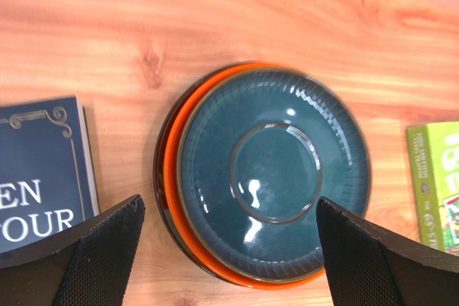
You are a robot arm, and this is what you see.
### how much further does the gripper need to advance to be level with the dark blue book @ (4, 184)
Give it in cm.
Roughly 1.3 cm

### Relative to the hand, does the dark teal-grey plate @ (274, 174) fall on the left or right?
Right

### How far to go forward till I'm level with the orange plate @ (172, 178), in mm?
Roughly 27 mm

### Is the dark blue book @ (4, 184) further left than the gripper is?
Yes

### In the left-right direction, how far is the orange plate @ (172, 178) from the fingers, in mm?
Left: 35 mm

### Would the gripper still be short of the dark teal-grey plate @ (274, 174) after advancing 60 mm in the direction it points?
No

